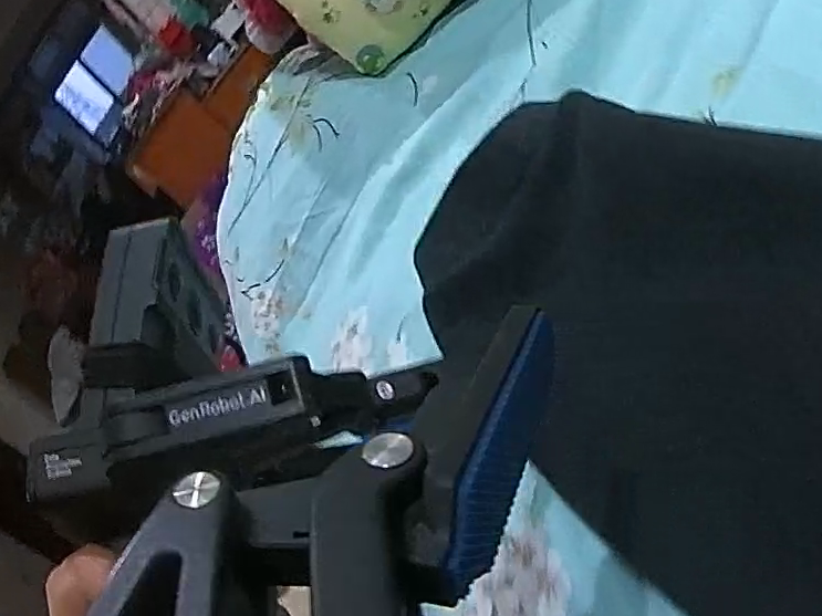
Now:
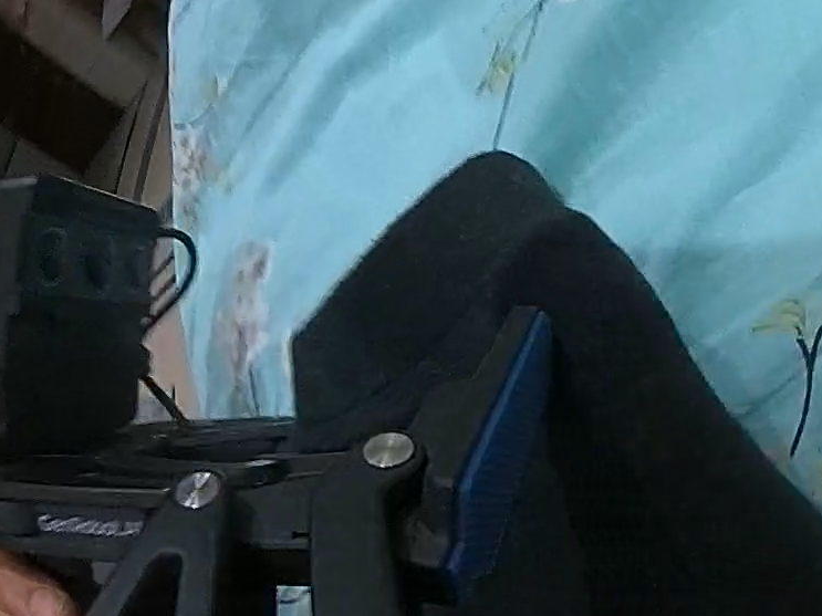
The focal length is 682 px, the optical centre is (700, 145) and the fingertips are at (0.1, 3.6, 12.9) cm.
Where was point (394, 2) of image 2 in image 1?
[424, 132]
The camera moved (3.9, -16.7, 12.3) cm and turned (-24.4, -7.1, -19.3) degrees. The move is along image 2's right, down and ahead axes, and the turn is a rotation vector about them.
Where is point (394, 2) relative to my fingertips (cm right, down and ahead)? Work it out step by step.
In image 1: (424, 132)
Lens distortion: large, but it has little effect on this depth
With the camera's turn undone = (424, 132) rotated by (24.4, 7.1, 19.3) degrees = (561, -257)
Shift in y = -257 - 2 = -259 px
Pixels from centre = -257 - 145 = -402 px
Depth = (focal length * move down - pixels from centre * move ahead) / shift = (682 * (-16.7) - (-402) * 12.3) / (-259) = (-11389.4 - (-4944.6)) / (-259) = -6444.8 / (-259) = 24.9 cm
Right of the camera ~ -12.3 cm
Down from the camera ~ -5.7 cm
From the fingertips = (right, down, depth) - fingertips = (-12.3, -5.7, 24.9) - (0.1, 3.6, 12.9) = (-12.4, -9.3, 12.0) cm
Between the fingers? no
